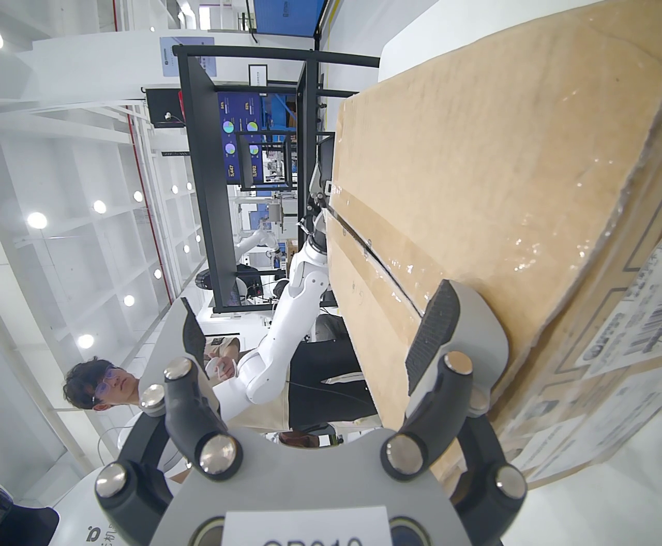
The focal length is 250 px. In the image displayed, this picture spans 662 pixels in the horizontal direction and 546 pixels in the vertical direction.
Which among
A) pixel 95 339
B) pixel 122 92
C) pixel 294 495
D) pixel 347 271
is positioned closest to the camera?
pixel 294 495

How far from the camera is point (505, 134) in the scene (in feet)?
0.244

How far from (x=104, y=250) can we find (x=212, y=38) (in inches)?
145.58

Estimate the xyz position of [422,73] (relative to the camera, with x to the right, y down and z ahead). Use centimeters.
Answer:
(4.8, -9.5, 11.4)

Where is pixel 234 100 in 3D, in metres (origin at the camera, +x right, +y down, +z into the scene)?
(-0.959, -1.841, 2.634)

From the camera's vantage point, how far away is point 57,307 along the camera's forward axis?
325.3cm

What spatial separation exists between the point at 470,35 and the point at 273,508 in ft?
1.457

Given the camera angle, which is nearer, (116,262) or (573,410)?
(573,410)

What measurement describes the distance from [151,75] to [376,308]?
163.20 inches

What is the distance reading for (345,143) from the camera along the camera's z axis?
25.2 centimetres

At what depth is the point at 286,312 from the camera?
1.824 ft

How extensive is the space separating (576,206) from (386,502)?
0.264 ft

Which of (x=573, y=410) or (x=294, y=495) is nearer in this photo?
(x=294, y=495)

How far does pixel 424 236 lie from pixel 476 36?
12.59 inches

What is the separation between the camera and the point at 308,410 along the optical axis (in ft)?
2.698

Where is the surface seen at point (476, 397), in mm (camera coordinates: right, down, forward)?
(45, 38, 72)

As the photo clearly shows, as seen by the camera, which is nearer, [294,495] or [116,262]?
[294,495]

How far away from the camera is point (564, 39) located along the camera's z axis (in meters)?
0.053

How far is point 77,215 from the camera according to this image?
366.2cm

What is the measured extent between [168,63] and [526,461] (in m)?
4.214

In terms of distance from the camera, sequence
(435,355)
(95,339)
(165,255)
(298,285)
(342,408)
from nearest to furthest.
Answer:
(435,355) < (298,285) < (342,408) < (95,339) < (165,255)

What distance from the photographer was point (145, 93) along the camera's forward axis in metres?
2.880

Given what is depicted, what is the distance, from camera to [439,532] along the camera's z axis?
0.045 m
